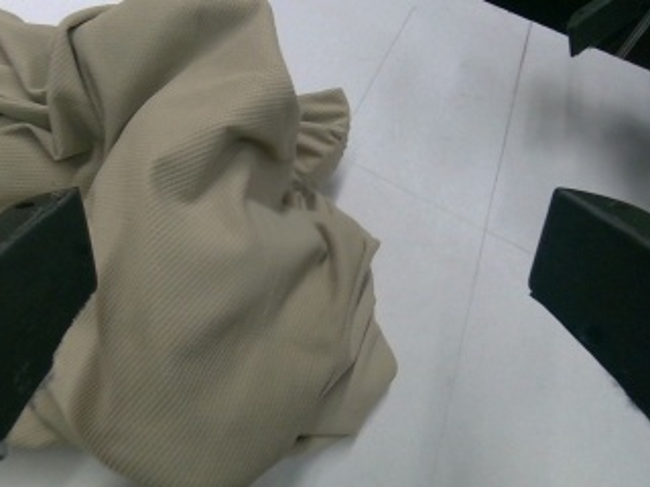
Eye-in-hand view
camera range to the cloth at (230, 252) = 10.5cm.
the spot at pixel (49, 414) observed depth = 11.5cm.
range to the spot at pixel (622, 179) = 30.6cm.
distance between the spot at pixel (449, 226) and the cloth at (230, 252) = 16.3cm.
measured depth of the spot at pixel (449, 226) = 24.1cm.
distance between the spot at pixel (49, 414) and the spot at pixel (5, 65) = 11.8cm.
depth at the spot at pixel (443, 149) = 27.3cm.
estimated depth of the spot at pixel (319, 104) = 19.1cm.
